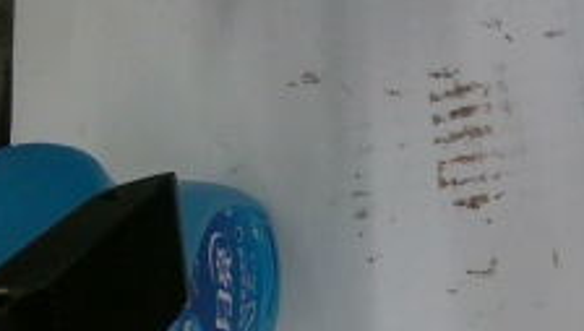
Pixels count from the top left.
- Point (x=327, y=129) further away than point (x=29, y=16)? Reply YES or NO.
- NO
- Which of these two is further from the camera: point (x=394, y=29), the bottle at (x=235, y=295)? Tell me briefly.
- Looks like point (x=394, y=29).
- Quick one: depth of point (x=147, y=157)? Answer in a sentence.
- Its depth is about 31cm.
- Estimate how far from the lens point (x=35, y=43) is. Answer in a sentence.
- It's about 34cm away.
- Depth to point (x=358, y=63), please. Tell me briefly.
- About 29cm.
